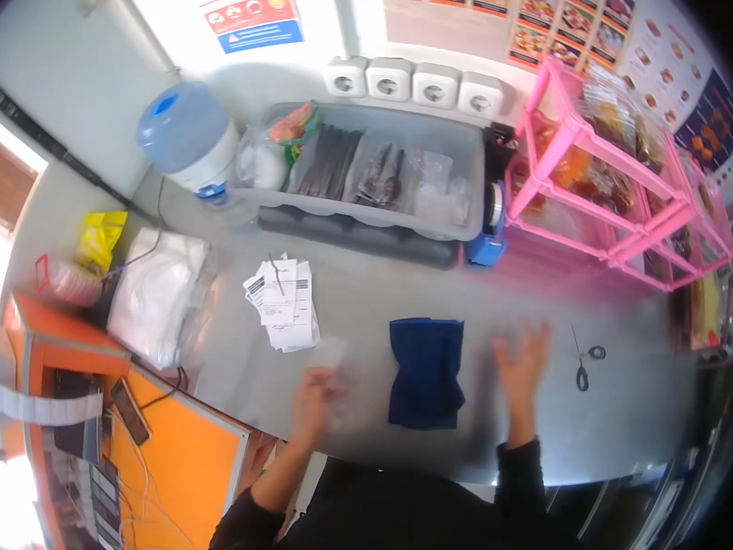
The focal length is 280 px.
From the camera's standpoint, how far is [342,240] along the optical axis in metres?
0.664

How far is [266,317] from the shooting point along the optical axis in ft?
1.611

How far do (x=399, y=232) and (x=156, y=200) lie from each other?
2.369 ft

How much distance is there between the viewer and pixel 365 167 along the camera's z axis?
0.562 meters

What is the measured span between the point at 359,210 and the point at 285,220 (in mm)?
223

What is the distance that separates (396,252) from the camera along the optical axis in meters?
0.635

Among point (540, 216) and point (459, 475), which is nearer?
point (459, 475)

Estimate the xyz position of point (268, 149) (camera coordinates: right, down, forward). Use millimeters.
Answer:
(-205, -271, 536)

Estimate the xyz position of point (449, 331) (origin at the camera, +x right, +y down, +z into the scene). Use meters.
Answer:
(0.147, 0.098, 0.475)

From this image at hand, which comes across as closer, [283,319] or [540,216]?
[283,319]

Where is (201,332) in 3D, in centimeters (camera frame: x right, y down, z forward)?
(-36.4, 12.9, 53.9)

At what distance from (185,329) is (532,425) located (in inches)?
27.39

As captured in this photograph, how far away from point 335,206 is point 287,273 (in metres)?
0.159

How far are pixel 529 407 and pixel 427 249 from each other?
38.5 centimetres

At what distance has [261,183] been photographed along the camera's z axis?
55.7cm

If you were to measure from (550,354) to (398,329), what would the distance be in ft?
0.917

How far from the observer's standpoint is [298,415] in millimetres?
350

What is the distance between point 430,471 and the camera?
1.522 feet

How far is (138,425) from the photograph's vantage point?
423mm

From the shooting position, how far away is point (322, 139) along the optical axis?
0.596 metres
